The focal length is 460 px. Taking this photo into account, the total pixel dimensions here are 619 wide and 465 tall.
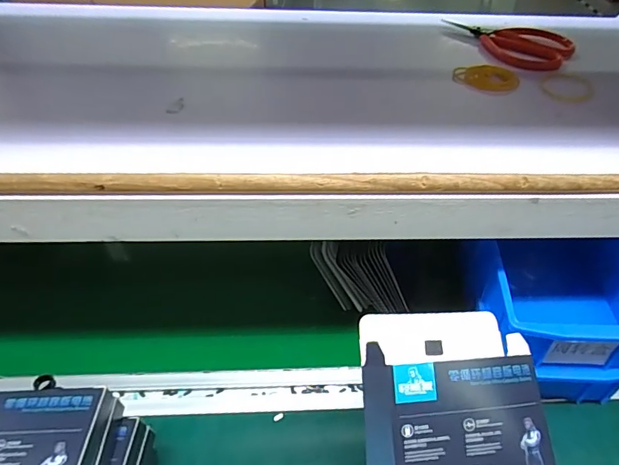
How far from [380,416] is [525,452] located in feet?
0.282

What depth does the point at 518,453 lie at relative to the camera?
0.819ft

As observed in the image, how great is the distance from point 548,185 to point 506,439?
162 millimetres

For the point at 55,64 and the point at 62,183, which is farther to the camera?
the point at 55,64

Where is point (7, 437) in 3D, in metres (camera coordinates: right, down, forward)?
(-0.185, 0.127, 0.310)

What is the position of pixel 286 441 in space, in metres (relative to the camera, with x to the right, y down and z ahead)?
(-0.018, 0.179, 0.401)

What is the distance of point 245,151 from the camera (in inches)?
24.54

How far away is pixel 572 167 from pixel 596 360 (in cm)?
16.8

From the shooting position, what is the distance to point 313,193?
30.1 centimetres

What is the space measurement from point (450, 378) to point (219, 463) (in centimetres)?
23.1

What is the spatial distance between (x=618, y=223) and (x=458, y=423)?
19.6cm

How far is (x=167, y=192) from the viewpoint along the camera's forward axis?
0.997 feet

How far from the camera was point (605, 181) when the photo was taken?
0.952 feet

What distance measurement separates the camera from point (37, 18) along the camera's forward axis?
52.1 cm

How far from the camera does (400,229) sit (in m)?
0.321

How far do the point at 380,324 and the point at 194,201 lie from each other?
142 mm

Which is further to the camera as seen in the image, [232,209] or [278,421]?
[278,421]

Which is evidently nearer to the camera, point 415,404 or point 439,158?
point 415,404

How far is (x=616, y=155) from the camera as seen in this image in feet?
1.188

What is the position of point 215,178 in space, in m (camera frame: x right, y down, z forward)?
(-0.058, -0.034, 0.300)

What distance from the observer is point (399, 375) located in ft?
0.842

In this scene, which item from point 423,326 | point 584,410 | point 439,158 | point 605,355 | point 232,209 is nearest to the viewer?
point 423,326

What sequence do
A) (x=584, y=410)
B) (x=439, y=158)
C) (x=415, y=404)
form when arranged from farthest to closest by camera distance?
(x=439, y=158) > (x=584, y=410) > (x=415, y=404)
